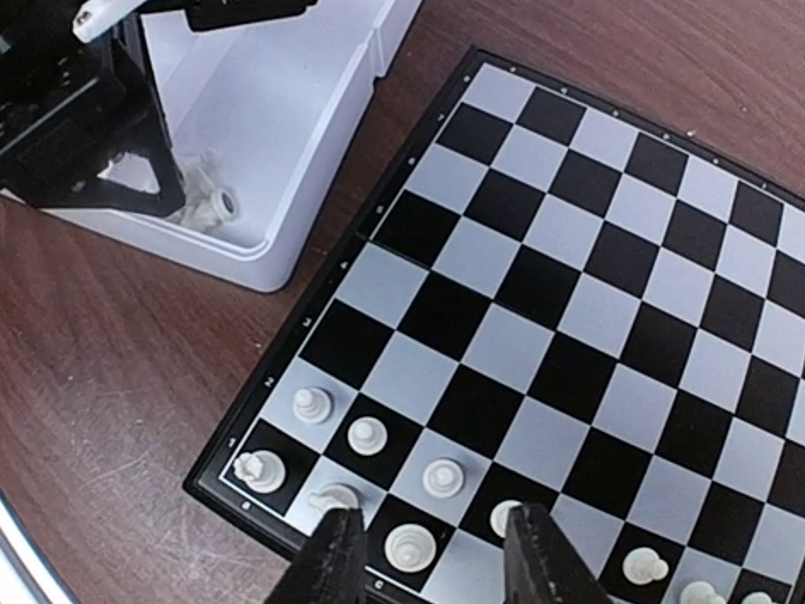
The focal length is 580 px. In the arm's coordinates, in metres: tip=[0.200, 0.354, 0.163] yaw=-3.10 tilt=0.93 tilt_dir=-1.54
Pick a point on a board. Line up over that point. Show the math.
Board: at (575, 306)
Where the gripper would land: (435, 527)
Offset right in the image ≈ 0.065 m
Offset up in the image ≈ 0.095 m
Image right, in the arm's axes = (cos(yaw), sin(yaw)) = (cos(-3.10), sin(-3.10)) = (-0.999, -0.042)
Image up, in the arm's axes = (-sin(yaw), cos(yaw)) = (0.042, -0.999)
Move = offset right × image right + offset up × image up = 0.065 × (-0.999, -0.042) + 0.095 × (0.042, -0.999) = (-0.061, -0.098) m
New position = tip + move = (0.200, 0.354) + (-0.061, -0.098) = (0.139, 0.256) m
Length of the move = √((-0.061)² + (-0.098)²) = 0.115 m
Already lined up (within 0.02 m)? 0.115 ≥ 0.02, so no
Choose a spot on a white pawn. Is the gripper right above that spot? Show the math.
White pawn: at (643, 569)
Where the gripper would land: (435, 527)
Offset right in the image ≈ 0.084 m
Offset up in the image ≈ -0.025 m
Image right, in the arm's axes = (cos(yaw), sin(yaw)) = (cos(-3.10), sin(-3.10)) = (-0.999, -0.042)
Image up, in the arm's axes = (-sin(yaw), cos(yaw)) = (0.042, -0.999)
Move = offset right × image right + offset up × image up = 0.084 × (-0.999, -0.042) + (-0.025) × (0.042, -0.999) = (-0.085, 0.021) m
New position = tip + move = (0.200, 0.354) + (-0.085, 0.021) = (0.115, 0.375) m
Length of the move = √((-0.085)² + 0.021²) = 0.088 m
Lined up (within 0.02 m)? 0.088 ≥ 0.02, so no
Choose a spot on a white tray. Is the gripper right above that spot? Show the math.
White tray: at (272, 96)
Where the gripper would land: (435, 527)
Offset right in the image ≈ -0.091 m
Offset up in the image ≈ 0.231 m
Image right, in the arm's axes = (cos(yaw), sin(yaw)) = (cos(-3.10), sin(-3.10)) = (-0.999, -0.042)
Image up, in the arm's axes = (-sin(yaw), cos(yaw)) = (0.042, -0.999)
Move = offset right × image right + offset up × image up = -0.091 × (-0.999, -0.042) + 0.231 × (0.042, -0.999) = (0.101, -0.227) m
New position = tip + move = (0.200, 0.354) + (0.101, -0.227) = (0.301, 0.127) m
Length of the move = √(0.101² + (-0.227)²) = 0.248 m
Lined up (within 0.02 m)? 0.248 ≥ 0.02, so no
